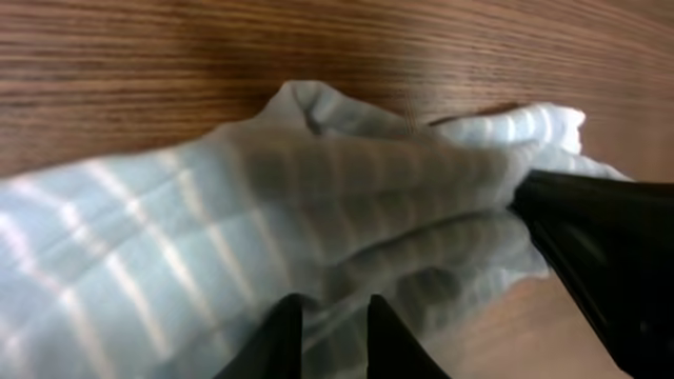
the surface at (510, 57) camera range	5.3 inches.
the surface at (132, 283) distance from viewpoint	3.3 inches.
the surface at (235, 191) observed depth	3.5 inches.
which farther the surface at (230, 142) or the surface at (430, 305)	The surface at (430, 305).
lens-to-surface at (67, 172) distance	3.0 inches.
